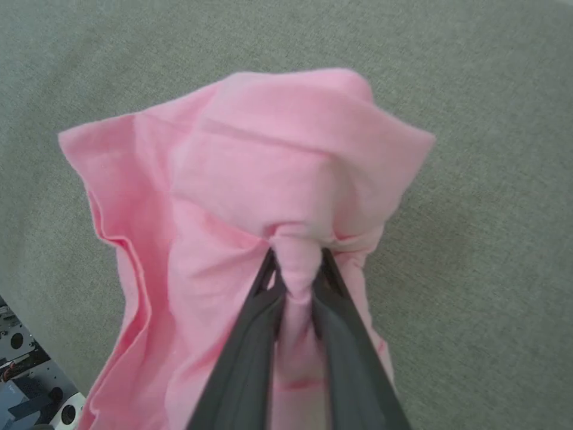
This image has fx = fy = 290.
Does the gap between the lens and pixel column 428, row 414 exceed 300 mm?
no
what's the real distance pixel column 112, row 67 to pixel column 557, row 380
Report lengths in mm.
approx. 393 mm
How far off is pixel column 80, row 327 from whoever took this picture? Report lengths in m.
approx. 0.230 m
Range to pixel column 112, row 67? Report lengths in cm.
approx. 26.0 cm
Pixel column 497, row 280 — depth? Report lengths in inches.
approx. 6.7 in
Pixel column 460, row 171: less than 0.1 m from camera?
no
